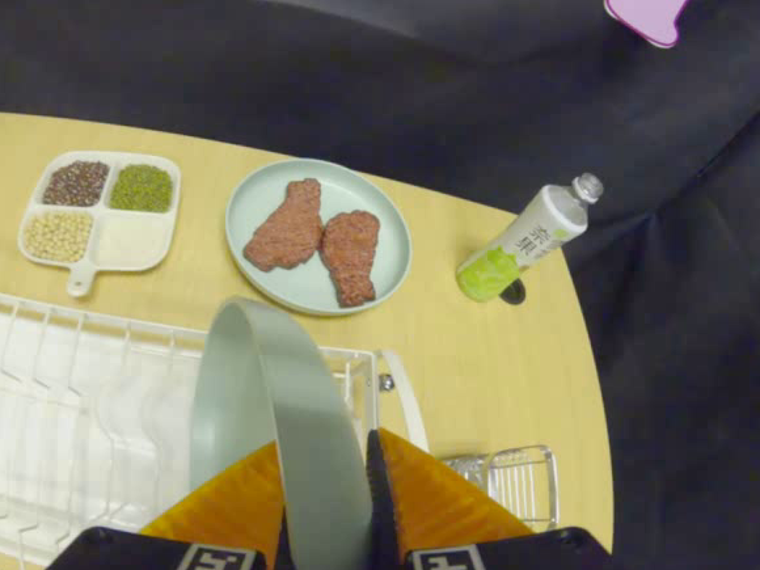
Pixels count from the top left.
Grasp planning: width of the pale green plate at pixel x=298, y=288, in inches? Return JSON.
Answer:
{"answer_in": 8.4}
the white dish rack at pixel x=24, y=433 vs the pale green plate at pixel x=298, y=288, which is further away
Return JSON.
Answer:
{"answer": "pale green plate"}
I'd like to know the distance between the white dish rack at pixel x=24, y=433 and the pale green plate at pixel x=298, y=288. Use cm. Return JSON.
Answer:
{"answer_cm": 31.6}
